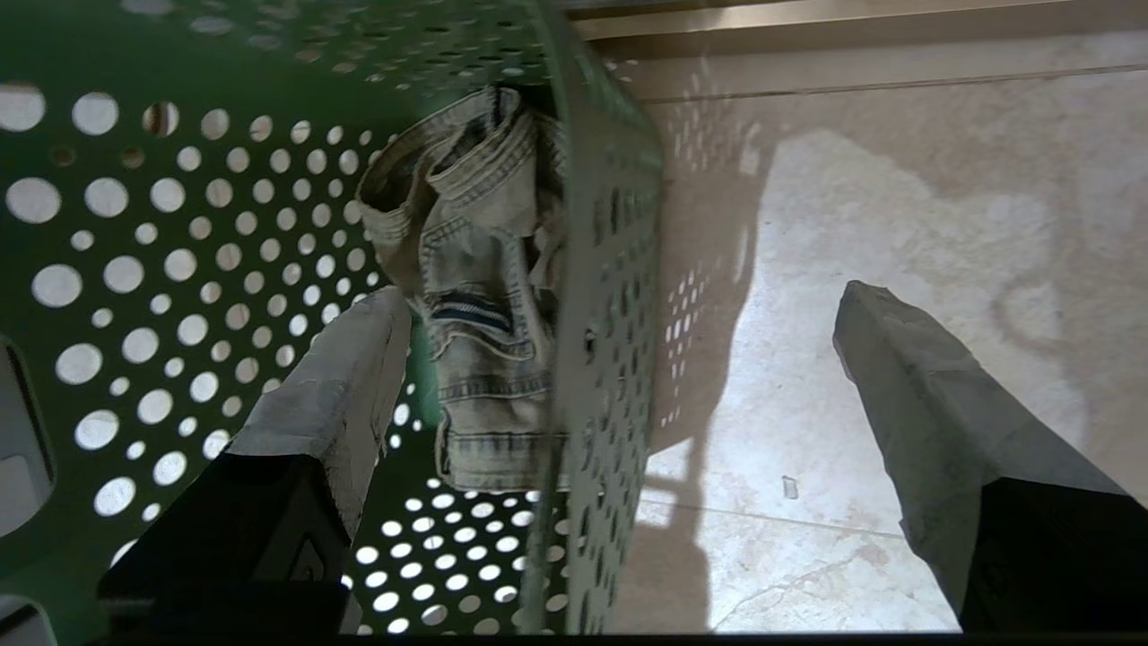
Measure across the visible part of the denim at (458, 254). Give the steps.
True size: about 28.3 cm
Opposite edges: (452, 485), (463, 99)
Size in pixels = sqrt((463 - 452)^2 + (485 - 99)^2) = 386 px
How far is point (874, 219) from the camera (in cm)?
39.2
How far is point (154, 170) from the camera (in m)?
0.317
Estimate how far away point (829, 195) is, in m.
0.398
